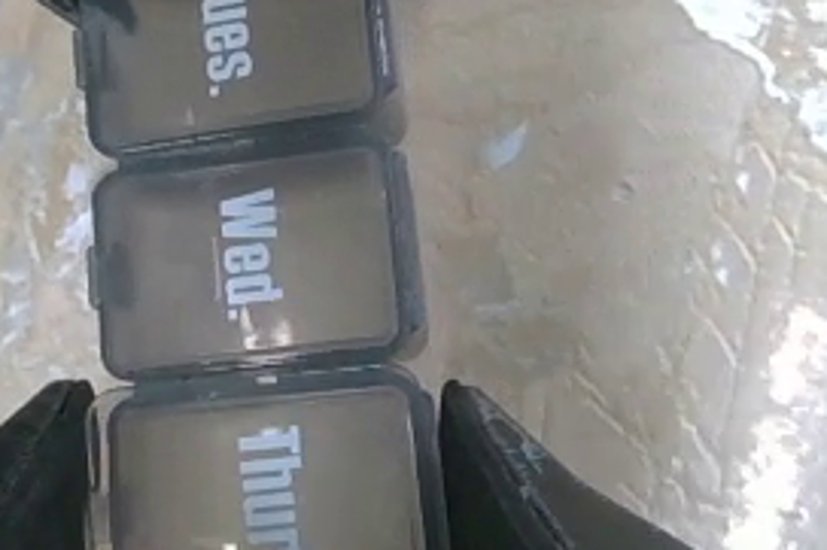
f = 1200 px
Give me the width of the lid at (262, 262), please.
2.4 centimetres
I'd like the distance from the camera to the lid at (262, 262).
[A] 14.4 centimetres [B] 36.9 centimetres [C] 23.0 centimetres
[A]
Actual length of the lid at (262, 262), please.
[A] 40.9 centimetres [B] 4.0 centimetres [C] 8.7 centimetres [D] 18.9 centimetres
[B]
